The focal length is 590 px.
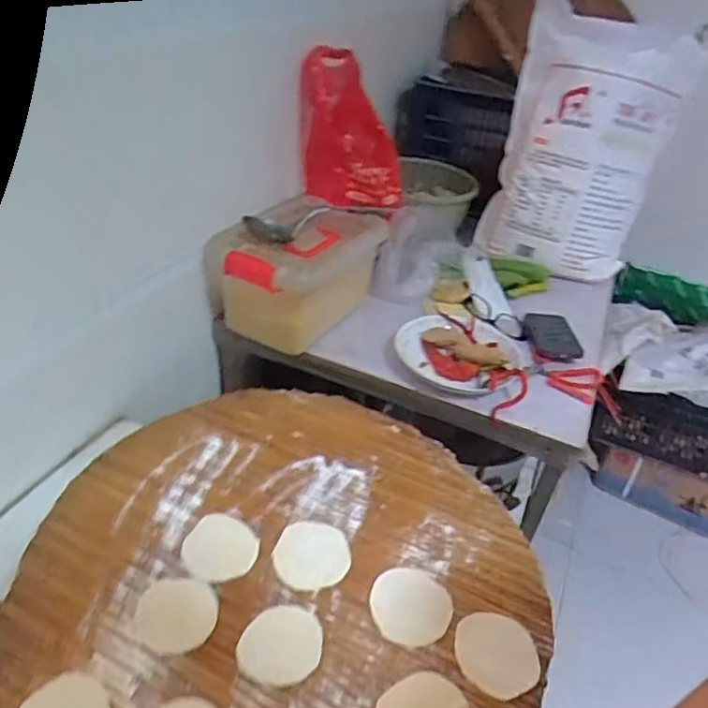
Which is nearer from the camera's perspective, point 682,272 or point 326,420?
point 326,420

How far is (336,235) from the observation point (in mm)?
1034

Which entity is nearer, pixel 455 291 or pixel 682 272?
pixel 455 291

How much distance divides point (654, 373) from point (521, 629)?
1.227 m

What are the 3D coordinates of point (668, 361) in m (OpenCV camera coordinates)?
(0.824, 0.021, 1.543)

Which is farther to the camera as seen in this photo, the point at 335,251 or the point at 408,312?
the point at 408,312

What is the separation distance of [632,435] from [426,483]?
4.046 feet

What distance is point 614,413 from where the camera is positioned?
1.621m

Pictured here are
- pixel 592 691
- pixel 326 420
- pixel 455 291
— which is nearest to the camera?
pixel 326 420

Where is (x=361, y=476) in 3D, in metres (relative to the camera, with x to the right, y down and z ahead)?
(0.008, 0.132, 0.635)

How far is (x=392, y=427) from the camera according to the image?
0.696 m

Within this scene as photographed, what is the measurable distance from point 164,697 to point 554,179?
108.7 cm

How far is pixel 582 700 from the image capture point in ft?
4.456

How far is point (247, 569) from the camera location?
1.743 ft

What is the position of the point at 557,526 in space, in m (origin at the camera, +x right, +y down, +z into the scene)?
(0.558, 0.474, 1.612)

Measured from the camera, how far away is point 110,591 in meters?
0.503

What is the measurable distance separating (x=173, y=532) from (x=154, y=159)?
873 millimetres

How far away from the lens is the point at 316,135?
1.053 m

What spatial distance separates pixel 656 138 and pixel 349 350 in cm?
69.7

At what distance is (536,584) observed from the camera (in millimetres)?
545

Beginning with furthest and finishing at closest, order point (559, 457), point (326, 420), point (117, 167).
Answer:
point (117, 167) → point (559, 457) → point (326, 420)

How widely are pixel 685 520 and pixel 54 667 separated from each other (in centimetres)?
172.1

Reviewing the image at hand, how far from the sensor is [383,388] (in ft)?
3.028
